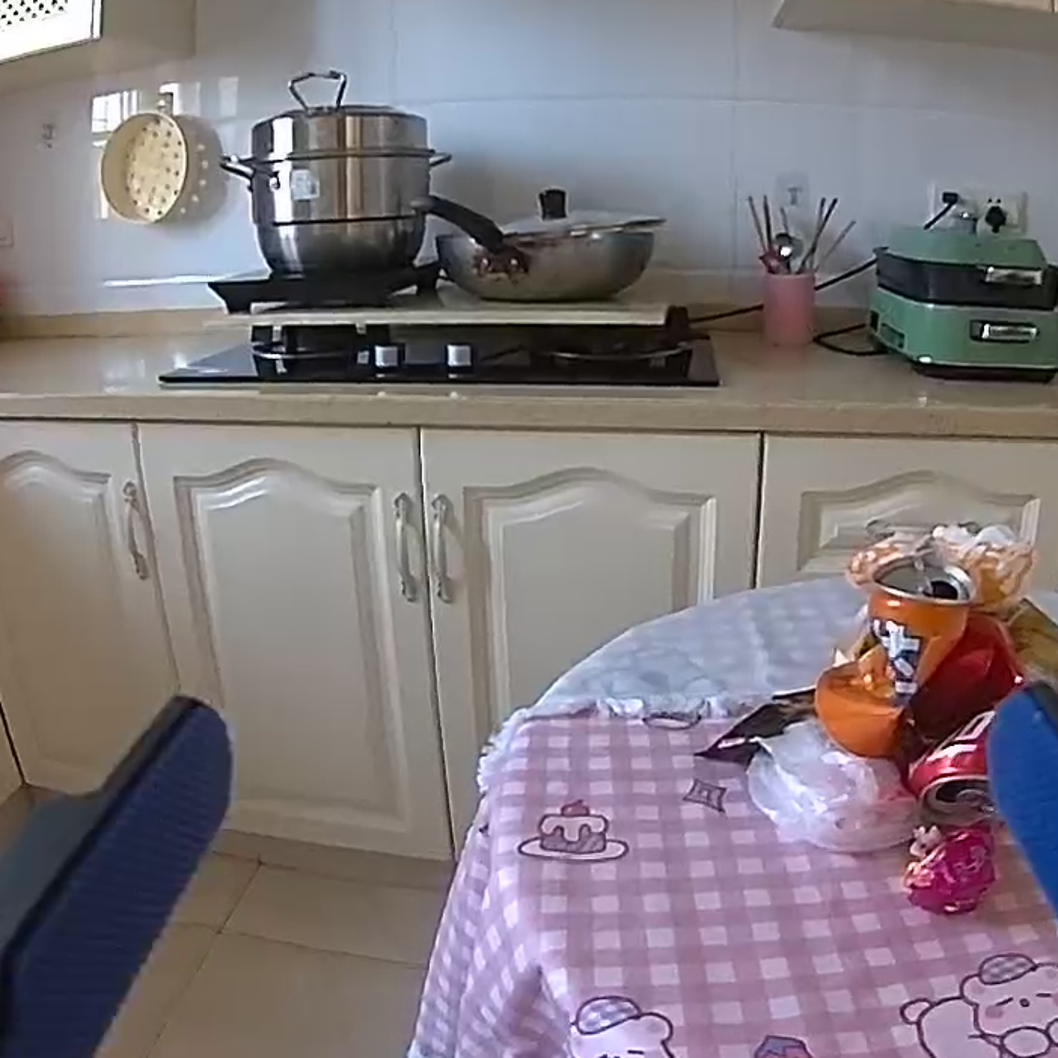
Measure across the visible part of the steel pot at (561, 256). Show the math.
Physical span ≈ 30.0 cm
Edges: (437, 252), (655, 239)
Apparent span = √((655 − 437)² + (252 − 239)²) = 218 px
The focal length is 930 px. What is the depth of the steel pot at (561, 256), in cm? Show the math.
Distance = focal length × physical span / apparent span = 930 × 30.0 / 218 = 128.0 cm
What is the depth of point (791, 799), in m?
0.437
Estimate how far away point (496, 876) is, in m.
0.423
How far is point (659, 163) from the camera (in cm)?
151.5
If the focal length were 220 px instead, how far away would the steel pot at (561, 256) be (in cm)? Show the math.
Distance = focal length × physical span / apparent span = 220 × 30.0 / 218 = 30.3 cm
